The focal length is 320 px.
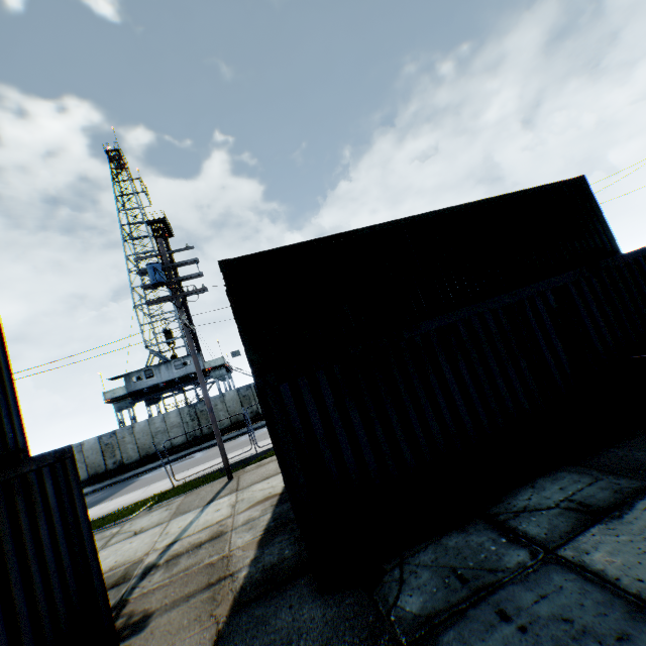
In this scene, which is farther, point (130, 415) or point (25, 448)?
point (130, 415)

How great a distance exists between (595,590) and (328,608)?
290 cm

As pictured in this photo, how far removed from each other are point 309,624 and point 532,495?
3630 millimetres

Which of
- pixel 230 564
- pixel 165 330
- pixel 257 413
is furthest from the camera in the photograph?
pixel 165 330

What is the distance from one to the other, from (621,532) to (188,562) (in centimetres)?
725

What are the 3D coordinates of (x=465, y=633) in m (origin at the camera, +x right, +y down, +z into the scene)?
(1.38, 3.00, 3.12)

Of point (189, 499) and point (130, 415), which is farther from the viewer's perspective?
point (130, 415)

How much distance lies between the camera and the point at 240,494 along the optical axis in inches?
389

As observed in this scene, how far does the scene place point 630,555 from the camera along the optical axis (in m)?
3.34

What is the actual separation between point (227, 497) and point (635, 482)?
9.72m

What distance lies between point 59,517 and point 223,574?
2.87 metres

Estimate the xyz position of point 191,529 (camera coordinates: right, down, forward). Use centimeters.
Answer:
(-342, 536, 839)

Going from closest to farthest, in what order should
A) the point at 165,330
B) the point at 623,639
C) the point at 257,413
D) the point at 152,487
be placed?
the point at 623,639, the point at 152,487, the point at 257,413, the point at 165,330

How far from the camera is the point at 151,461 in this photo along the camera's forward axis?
85.0 feet

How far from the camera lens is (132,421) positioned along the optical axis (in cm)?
3062

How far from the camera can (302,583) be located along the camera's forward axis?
4699 mm

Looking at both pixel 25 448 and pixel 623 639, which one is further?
pixel 25 448

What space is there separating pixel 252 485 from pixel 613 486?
9118mm

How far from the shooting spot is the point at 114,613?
567 centimetres

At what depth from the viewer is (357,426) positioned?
4.94 m

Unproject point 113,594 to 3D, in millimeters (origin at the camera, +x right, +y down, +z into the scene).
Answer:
(-4136, 5352, 6379)

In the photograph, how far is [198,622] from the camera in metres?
4.65

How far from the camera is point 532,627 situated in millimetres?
2965
